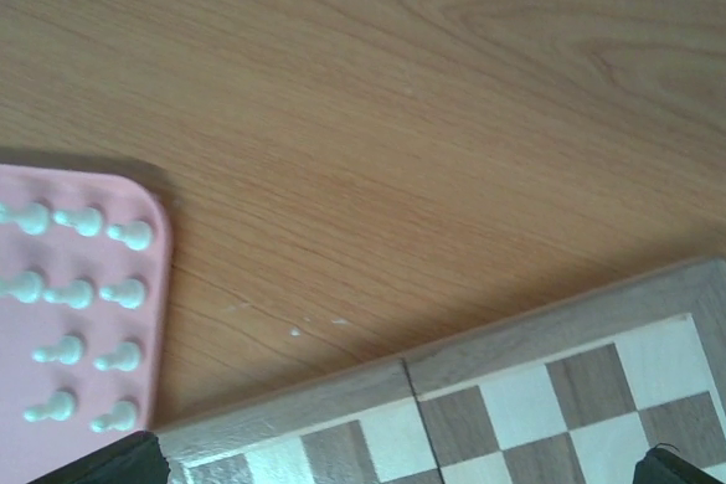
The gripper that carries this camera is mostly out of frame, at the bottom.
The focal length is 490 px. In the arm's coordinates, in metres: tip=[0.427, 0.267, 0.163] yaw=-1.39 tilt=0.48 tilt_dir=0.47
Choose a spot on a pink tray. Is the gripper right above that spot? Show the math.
Pink tray: pixel (34, 447)
Where the gripper would land: (444, 375)
Gap right in the picture ≈ -0.233 m
Gap up in the picture ≈ -0.052 m
Picture right, in the arm's axes = (cos(yaw), sin(yaw)) = (cos(-1.39), sin(-1.39)) = (0.180, -0.984)
Picture up, in the arm's axes = (-sin(yaw), cos(yaw)) = (0.984, 0.180)
Move = gap right × picture right + gap up × picture up = -0.233 × (0.180, -0.984) + (-0.052) × (0.984, 0.180) = (-0.093, 0.220) m
Target = tip + move = (0.427, 0.267) + (-0.093, 0.220) = (0.334, 0.487) m
Distance to move = √((-0.093)² + 0.220²) = 0.239 m
Lined up (within 0.02 m)? 0.239 ≥ 0.02, so no
